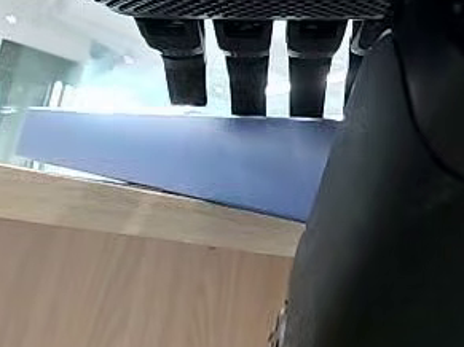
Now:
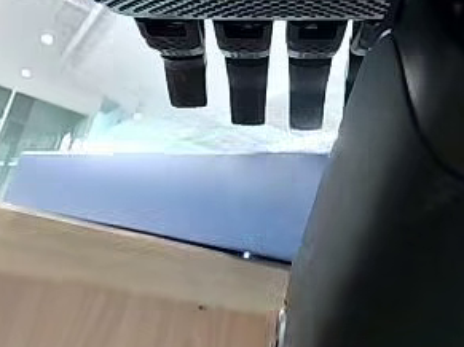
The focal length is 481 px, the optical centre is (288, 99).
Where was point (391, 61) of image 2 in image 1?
on the gripper
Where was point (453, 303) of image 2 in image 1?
on the gripper
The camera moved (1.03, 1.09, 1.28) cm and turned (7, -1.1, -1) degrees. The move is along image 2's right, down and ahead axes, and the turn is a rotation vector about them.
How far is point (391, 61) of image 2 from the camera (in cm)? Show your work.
Match in image 1: it moves with the camera, so can't triangulate
Estimated depth ≈ 5.8 cm
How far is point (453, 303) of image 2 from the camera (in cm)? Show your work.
Match in image 1: it moves with the camera, so can't triangulate
Estimated depth ≈ 6.0 cm
